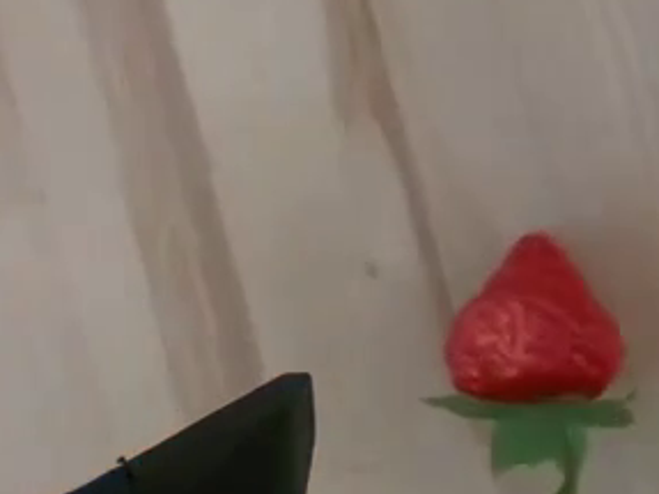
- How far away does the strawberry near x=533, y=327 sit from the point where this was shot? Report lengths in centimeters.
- Approx. 12.2 centimeters.
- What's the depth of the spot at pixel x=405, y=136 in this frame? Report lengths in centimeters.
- Approx. 15.8 centimeters.
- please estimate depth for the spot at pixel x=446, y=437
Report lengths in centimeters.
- Approx. 15.7 centimeters.
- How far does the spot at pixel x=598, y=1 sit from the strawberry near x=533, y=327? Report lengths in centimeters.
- Approx. 6.7 centimeters.
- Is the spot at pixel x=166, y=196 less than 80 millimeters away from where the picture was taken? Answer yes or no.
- No.
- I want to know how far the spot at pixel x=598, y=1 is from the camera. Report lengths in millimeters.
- Approx. 140 millimeters.
